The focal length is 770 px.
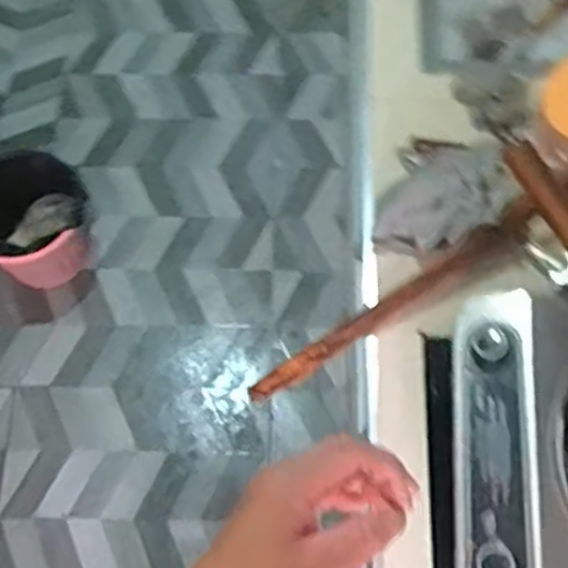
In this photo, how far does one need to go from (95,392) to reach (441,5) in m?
1.104

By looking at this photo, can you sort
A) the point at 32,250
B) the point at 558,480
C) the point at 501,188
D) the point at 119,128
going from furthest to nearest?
1. the point at 119,128
2. the point at 32,250
3. the point at 501,188
4. the point at 558,480

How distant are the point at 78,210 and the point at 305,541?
1469 millimetres

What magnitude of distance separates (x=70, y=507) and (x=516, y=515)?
3.843 ft

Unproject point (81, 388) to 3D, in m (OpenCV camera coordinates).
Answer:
(-0.466, 0.239, 1.764)

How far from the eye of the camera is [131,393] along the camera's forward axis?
5.783 feet

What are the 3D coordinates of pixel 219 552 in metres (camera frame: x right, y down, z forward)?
(-0.030, 0.124, 0.356)

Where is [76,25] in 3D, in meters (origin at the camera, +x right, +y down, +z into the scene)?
(-0.538, -0.672, 1.991)

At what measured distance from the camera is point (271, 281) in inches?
72.33

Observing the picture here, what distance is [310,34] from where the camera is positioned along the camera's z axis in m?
2.082

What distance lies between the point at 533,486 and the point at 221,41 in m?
1.647

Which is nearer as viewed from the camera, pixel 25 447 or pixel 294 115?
pixel 25 447

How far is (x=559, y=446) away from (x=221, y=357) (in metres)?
1.114

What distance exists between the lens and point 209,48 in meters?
2.096

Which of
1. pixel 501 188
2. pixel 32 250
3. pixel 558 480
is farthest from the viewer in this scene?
pixel 32 250

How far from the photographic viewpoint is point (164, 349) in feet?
5.926

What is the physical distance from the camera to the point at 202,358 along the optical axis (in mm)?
1791

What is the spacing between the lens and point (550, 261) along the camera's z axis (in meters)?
1.035

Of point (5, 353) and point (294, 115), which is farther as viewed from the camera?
point (294, 115)

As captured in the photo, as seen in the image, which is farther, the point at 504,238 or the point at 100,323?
the point at 100,323

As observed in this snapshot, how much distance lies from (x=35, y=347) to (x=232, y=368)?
461mm

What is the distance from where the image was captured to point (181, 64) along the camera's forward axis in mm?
2080

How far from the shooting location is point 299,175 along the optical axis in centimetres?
197.3
